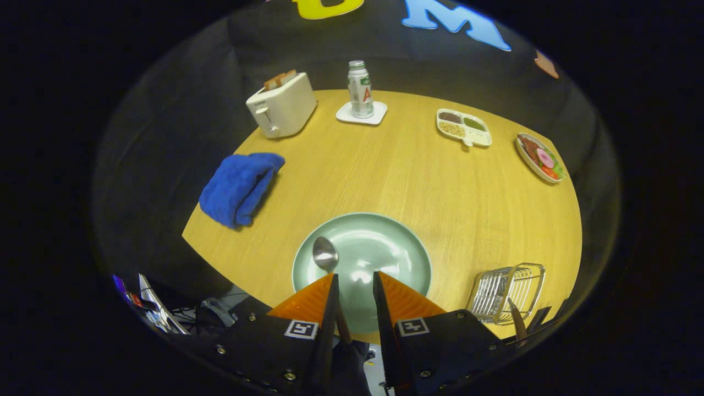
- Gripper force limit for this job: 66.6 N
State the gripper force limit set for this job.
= The gripper force limit is 66.6 N.
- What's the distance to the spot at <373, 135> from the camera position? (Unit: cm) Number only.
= 40.4
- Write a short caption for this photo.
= A gripper with orange fingers reaches over a wooden table set with a plate, a spoon and breakfast items.
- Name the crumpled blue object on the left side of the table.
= It is a blue cloth, most likely a towel.
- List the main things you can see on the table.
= The table holds a toaster with bread, a can-like bottle on a white coaster, a blue towel, a green plate, a spoon, a divided white dish, a dish of food and a wire rack.
